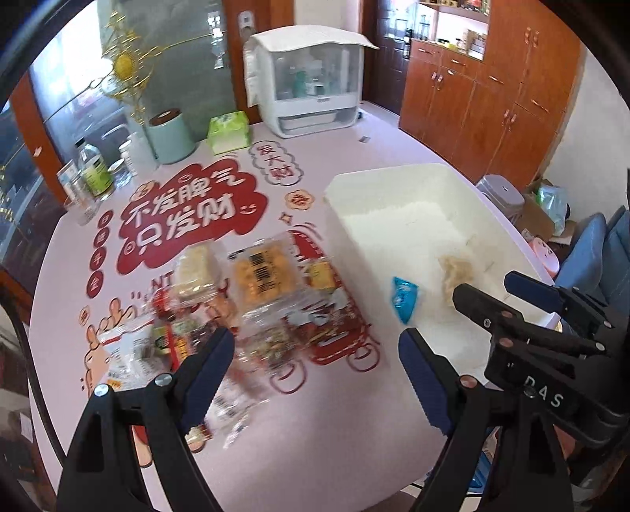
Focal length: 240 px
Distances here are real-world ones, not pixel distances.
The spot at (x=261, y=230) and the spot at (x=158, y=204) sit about 10.5 inches from each other.
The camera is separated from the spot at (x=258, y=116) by 24.0 inches.
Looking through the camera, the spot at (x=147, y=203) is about 17.4 inches away.
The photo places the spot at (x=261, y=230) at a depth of 15.2 inches.
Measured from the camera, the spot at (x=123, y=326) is 9.0 inches away.
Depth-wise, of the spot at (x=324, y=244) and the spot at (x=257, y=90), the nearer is the spot at (x=324, y=244).
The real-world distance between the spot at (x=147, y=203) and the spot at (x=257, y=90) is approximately 15.6 inches.
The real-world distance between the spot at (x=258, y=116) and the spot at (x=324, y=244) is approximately 20.2 inches.
